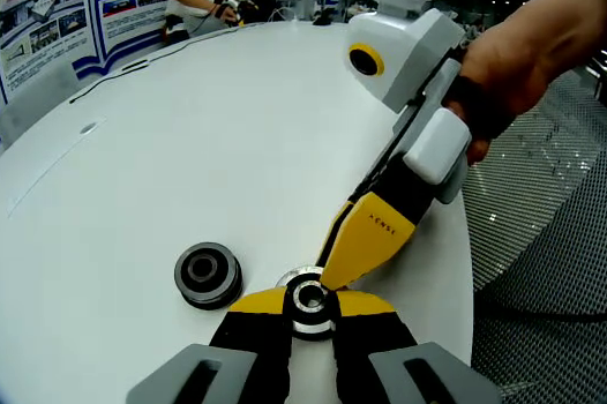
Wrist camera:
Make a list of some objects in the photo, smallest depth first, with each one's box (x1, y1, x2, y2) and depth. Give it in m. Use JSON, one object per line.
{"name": "black round bearing", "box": [277, 267, 334, 341], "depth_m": 0.122}
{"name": "black round bearing", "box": [174, 242, 242, 311], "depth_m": 0.124}

